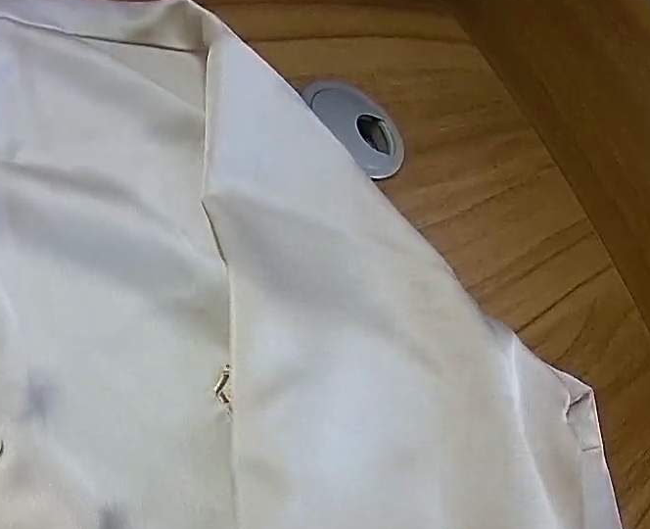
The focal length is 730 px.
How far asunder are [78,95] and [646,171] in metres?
0.344

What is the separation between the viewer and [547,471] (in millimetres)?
310

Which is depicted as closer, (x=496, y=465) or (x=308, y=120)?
(x=496, y=465)

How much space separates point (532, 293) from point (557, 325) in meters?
0.023

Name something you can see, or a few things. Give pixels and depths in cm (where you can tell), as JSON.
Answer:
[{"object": "cable grommet", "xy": [358, 128]}, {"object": "desk", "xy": [593, 321], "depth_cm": 42.4}]

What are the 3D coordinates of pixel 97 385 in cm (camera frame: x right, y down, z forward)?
(-7.3, 3.8, 22.6)

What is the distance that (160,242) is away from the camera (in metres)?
0.265

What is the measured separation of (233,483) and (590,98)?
358mm

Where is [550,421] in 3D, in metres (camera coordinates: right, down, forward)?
(0.106, 0.068, 0.325)

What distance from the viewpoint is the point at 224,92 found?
314 millimetres

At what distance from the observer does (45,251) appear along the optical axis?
23.9 centimetres

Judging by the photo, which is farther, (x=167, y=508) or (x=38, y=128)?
(x=38, y=128)

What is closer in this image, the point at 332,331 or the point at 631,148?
the point at 332,331

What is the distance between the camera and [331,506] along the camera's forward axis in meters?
0.246

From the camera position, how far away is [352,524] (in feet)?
0.811

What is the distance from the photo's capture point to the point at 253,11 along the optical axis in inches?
15.13

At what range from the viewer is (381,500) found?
0.851ft

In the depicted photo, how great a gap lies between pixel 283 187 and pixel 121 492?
0.486 ft
